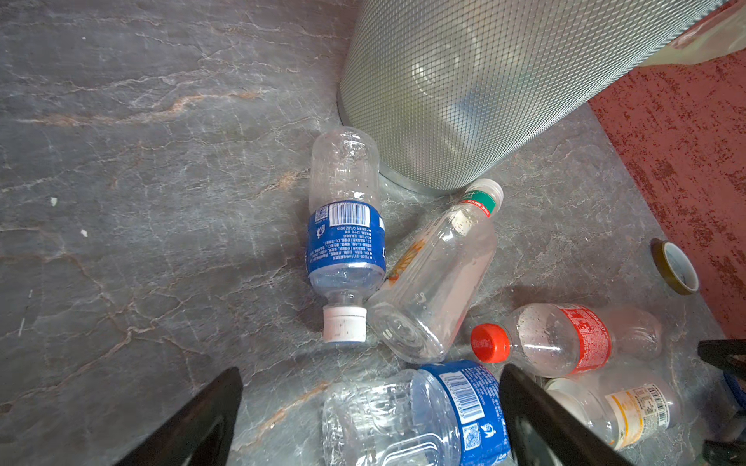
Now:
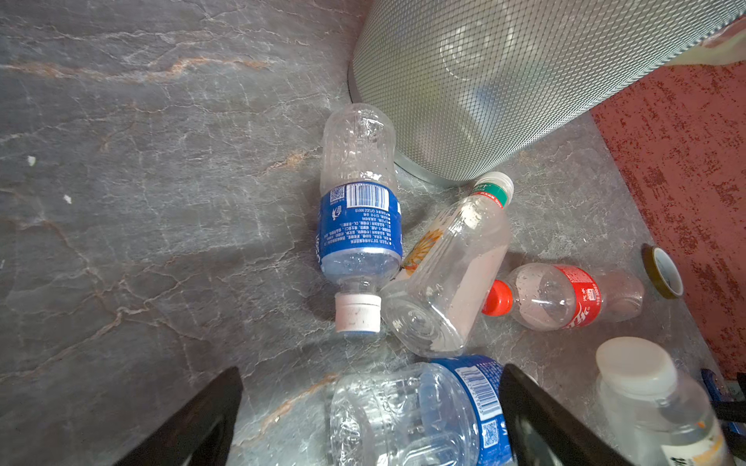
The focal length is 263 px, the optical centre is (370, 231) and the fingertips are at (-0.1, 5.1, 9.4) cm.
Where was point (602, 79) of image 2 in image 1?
[576, 82]
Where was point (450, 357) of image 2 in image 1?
[436, 363]
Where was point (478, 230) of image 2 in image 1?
[461, 239]
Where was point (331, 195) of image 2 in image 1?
[317, 215]
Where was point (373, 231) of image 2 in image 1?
[354, 247]
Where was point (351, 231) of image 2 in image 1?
[334, 248]
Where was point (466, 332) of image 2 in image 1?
[450, 338]
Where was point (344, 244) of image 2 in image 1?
[327, 260]
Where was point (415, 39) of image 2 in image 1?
[390, 63]
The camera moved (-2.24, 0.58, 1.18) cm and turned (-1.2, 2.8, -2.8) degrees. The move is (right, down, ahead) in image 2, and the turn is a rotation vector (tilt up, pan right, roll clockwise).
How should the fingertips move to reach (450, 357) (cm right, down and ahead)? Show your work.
In image 1: (436, 363)
Lens distortion: small
Corrected for the turn = (436, 363) rotated by (1.2, -2.8, 2.8) degrees = (416, 358)
Shift in x = 416 − 450 = -34 px
Pixels from centre = 416 − 370 = 46 px
Depth = (focal length × move right − pixels from centre × move ahead) / shift = (263 × (-2.24) − 46 × 1.18) / (-34) = (-589.12 − 54.28) / (-34) = -643.4 / (-34) = 18.9 cm
Right of the camera ≈ 5.8 cm
Down from the camera ≈ 8.5 cm
Offset = (right, down, depth) − fingertips = (5.8, 8.5, 18.9) − (-0.1, 5.1, 9.4) = (5.9, 3.4, 9.5) cm
Between the fingers? no
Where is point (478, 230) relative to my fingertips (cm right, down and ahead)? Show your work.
In image 1: (461, 239)
Lens distortion: small
Corrected for the turn = (461, 239) rotated by (1.2, -2.8, 2.8) degrees = (446, 237)
Shift in x = 446 − 478 = -32 px
Pixels from centre = 446 − 370 = 76 px
Depth = (focal length × move right − pixels from centre × move ahead) / shift = (263 × (-2.24) − 76 × 1.18) / (-32) = (-589.12 − 89.68) / (-32) = -678.8 / (-32) = 21.2 cm
Right of the camera = (x − centre x) × depth / focal length = (478 − 370) × 21.2 / 263 = 8.7 cm
Down from the camera = (y − centre y) × depth / focal length = (230 − 231) × 21.2 / 263 = -0.1 cm
Offset = (right, down, depth) − fingertips = (8.7, -0.1, 21.2) − (-0.1, 5.1, 9.4) = (8.8, -5.2, 11.8) cm
Between the fingers? no
